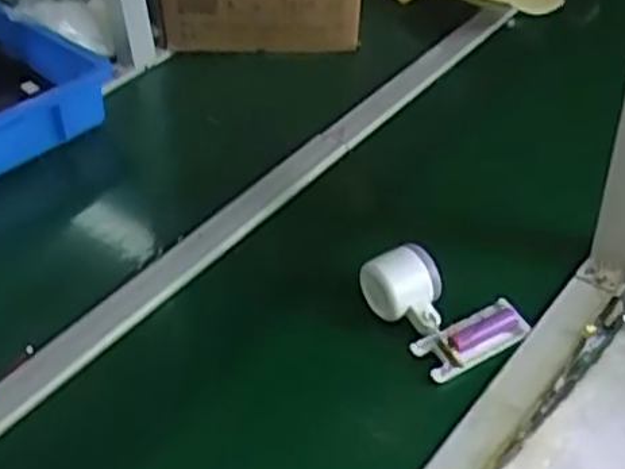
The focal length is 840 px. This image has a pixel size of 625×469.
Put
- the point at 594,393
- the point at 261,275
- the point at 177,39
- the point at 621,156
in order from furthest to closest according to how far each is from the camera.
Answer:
the point at 177,39 → the point at 621,156 → the point at 261,275 → the point at 594,393

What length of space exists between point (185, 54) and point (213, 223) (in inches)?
12.65

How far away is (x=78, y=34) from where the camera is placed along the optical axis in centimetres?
109.6

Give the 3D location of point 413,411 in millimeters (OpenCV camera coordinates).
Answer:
(97, 169, 806)

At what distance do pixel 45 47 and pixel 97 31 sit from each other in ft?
0.309

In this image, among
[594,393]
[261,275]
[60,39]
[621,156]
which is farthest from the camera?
[60,39]

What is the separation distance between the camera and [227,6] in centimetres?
111.4

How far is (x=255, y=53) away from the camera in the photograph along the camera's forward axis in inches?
46.22

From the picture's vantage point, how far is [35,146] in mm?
970

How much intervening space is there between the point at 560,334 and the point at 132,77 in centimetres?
67.3

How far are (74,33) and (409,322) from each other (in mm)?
621

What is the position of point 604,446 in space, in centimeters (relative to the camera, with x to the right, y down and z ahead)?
(22.3, 16.2, 64.9)

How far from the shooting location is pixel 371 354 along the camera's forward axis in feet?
2.619

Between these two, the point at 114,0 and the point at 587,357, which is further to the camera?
the point at 114,0

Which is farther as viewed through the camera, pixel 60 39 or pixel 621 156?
pixel 60 39

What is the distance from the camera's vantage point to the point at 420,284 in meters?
0.745

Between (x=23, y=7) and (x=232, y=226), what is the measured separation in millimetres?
445

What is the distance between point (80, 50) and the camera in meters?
1.020

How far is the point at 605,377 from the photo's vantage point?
27.11 inches

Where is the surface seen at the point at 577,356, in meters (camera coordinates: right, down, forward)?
(0.224, 0.103, 0.719)

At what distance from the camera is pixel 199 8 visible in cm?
111.9

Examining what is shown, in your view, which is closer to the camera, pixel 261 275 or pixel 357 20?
pixel 261 275

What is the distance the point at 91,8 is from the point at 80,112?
0.235m
